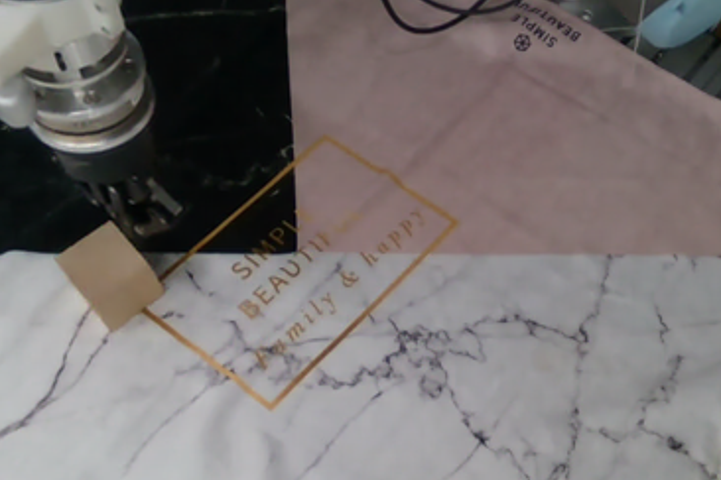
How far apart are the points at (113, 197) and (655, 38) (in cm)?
53.2
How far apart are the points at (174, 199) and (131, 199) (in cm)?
3.3
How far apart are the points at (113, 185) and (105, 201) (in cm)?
4.3
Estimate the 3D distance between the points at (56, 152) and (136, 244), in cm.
14.8
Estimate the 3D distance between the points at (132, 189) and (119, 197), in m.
0.02
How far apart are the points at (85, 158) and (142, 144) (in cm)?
4.3
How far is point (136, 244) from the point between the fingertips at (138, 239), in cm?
1.1
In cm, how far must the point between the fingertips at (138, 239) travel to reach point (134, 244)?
1.4
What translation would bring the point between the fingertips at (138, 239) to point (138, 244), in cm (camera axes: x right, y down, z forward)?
0.4, 0.5, -1.3
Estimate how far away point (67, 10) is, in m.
0.53
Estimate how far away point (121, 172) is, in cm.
65.9
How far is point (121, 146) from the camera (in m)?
0.64
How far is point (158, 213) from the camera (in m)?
0.69
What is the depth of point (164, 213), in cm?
69.0
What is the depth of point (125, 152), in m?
0.65
